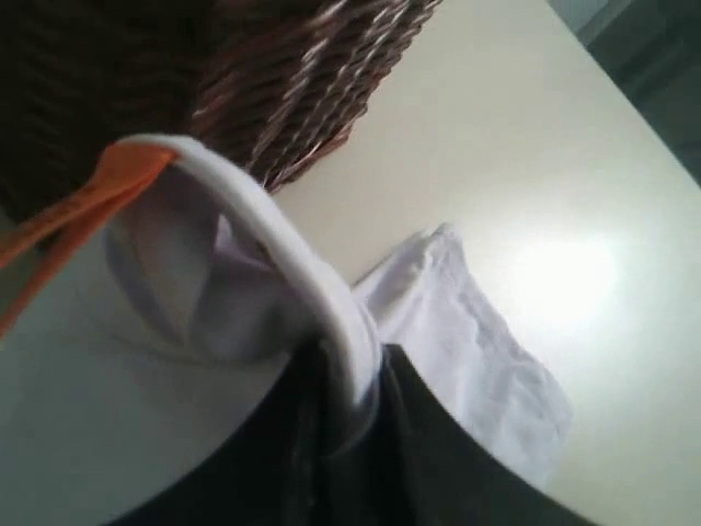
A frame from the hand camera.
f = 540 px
Which is closer to where the photo was taken from, the spot at (491, 224) or the spot at (252, 162)? -> Of the spot at (491, 224) and the spot at (252, 162), the lower depth value goes to the spot at (252, 162).
camera to the spot at (292, 73) longer than camera to the spot at (333, 435)? Write 1 for yes and 0 for no. -> 1
How much depth separates the spot at (200, 69) from the spot at (355, 176)? -> Compared with the spot at (200, 69), the spot at (355, 176) is farther from the lens by 0.293 metres.
Straight-line distance, the spot at (491, 224) to the spot at (292, 73)? -> As the crow flies, the spot at (491, 224) to the spot at (292, 73) is 0.343 metres.
Kindly provide the distance between the spot at (200, 69) and the spot at (492, 402). -> The distance from the spot at (200, 69) to the spot at (492, 402) is 0.336 metres.
